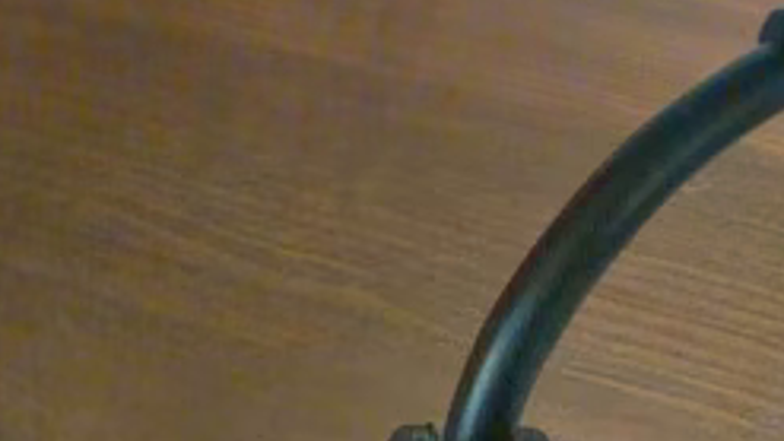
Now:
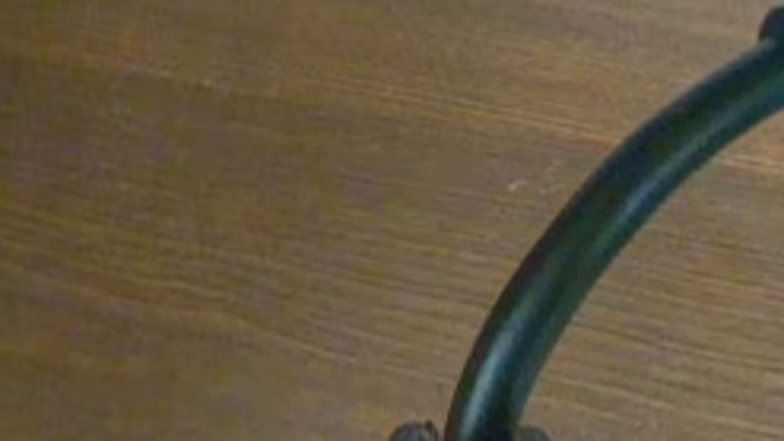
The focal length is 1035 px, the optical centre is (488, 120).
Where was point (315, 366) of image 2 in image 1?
[447, 349]
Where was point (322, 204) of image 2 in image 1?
[461, 189]
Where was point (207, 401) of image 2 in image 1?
[339, 375]
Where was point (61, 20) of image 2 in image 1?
out of view
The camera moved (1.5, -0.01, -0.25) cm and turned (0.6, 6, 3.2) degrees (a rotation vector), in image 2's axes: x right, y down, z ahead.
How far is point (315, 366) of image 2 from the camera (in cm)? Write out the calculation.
In image 1: (447, 349)
Lens distortion: small
With the camera's turn undone = (447, 349) rotated by (-0.6, -6, -3.2) degrees = (351, 368)
Shift in x = 351 − 315 = 36 px
Pixels from centre = 351 − 488 = -137 px
Depth = (focal length × move right − pixels from centre × move ahead) / shift = (1035 × 1.5 − (-137) × (-0.25)) / 36 = (1552.5 − 34.25) / 36 = 1518.25 / 36 = 42.2 cm
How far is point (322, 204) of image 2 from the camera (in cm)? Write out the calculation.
In image 1: (461, 189)
Lens distortion: small
With the camera's turn undone = (461, 189) rotated by (-0.6, -6, -3.2) degrees = (356, 205)
Shift in x = 356 − 322 = 34 px
Pixels from centre = 356 − 488 = -132 px
Depth = (focal length × move right − pixels from centre × move ahead) / shift = (1035 × 1.5 − (-132) × (-0.25)) / 34 = (1552.5 − 33) / 34 = 1519.5 / 34 = 44.7 cm
